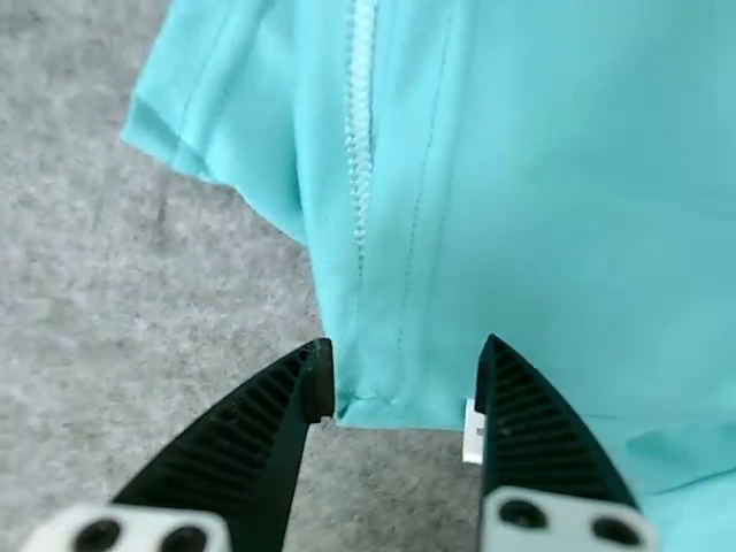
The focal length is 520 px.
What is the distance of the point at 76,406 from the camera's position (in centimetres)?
16.3

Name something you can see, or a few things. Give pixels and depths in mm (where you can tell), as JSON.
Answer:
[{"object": "small white tag", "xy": [472, 432]}, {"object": "shirt", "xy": [551, 171], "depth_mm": 137}]

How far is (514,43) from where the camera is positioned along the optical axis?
0.127m

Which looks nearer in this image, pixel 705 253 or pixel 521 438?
pixel 521 438

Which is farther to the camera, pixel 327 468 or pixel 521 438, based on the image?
pixel 327 468

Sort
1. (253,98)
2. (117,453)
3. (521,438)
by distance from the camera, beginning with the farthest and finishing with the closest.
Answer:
(117,453) → (253,98) → (521,438)

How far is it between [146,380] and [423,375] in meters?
0.084

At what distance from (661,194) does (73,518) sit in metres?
0.148

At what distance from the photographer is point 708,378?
0.154 m

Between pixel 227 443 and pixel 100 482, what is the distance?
0.107m

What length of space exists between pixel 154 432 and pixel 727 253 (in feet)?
0.579

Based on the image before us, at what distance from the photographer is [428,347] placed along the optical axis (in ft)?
0.498

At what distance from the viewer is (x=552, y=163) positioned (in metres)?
0.136

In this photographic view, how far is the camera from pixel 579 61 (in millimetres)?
129

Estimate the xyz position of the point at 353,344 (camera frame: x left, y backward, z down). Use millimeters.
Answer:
(0, -150, 21)

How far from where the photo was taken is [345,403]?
15.6 centimetres

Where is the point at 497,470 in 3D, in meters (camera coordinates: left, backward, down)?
(-0.023, -0.084, 0.032)

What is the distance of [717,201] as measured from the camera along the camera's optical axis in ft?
0.457
